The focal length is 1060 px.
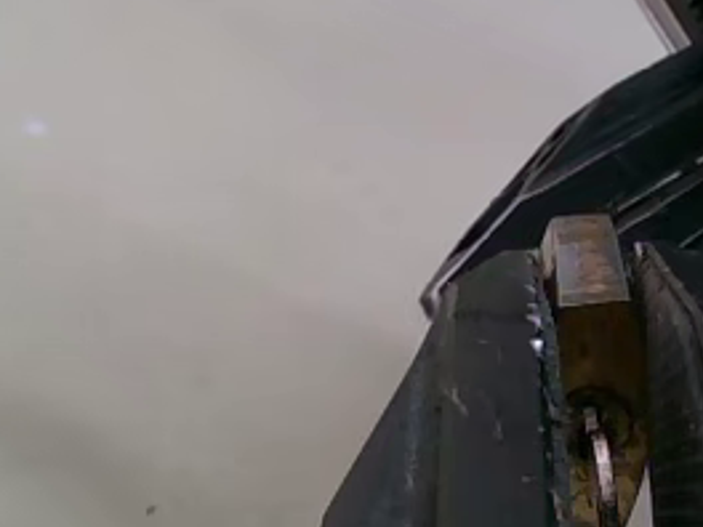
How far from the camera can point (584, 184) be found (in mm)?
146

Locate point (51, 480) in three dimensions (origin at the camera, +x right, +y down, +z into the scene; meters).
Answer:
(-0.054, 0.040, 0.203)

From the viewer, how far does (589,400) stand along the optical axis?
0.309 ft

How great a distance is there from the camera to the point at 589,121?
0.152 metres

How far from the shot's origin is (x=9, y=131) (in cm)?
26.7

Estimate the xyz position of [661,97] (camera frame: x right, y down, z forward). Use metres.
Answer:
(0.047, -0.025, 0.156)

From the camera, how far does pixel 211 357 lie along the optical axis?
240 mm

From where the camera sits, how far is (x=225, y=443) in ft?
0.737

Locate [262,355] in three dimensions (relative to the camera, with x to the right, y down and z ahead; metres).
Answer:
(-0.020, 0.021, 0.247)

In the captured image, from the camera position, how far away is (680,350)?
0.250 feet

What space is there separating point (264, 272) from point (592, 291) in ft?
0.588

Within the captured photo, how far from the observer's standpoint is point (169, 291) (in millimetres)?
250

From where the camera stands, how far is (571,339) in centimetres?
9.3
